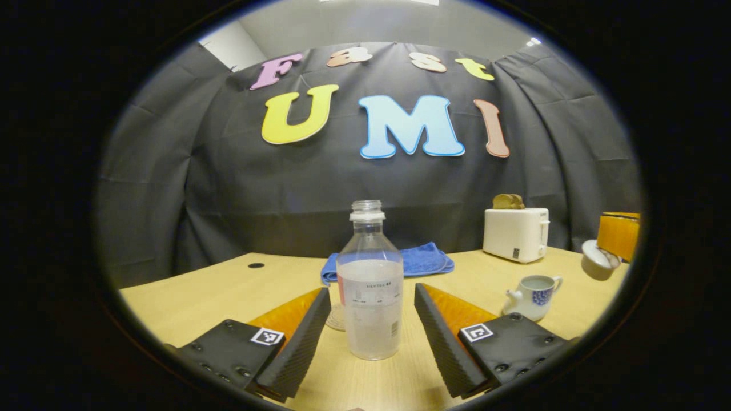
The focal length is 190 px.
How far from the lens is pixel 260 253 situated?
1.988 feet

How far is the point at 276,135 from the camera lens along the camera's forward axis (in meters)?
0.589

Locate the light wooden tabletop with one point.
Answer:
(194, 297)

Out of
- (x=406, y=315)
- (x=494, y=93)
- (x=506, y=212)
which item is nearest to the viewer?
(x=406, y=315)

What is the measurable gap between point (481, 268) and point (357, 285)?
0.403 m

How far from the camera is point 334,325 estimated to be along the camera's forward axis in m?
0.221

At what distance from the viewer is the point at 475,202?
55.9cm

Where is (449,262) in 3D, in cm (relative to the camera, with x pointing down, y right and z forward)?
(16.4, 22.5, 43.7)

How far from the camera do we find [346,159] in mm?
582

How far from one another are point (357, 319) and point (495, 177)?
698 millimetres

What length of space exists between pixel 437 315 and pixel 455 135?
679 mm

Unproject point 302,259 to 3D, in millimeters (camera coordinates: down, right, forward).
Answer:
(195, -216, 572)

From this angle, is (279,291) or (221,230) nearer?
(279,291)

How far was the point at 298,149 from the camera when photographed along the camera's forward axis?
23.07 inches

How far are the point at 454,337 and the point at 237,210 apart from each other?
76.3 centimetres

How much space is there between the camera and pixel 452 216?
22.36 inches

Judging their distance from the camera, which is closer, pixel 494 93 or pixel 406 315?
pixel 406 315

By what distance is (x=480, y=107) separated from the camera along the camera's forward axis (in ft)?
1.850
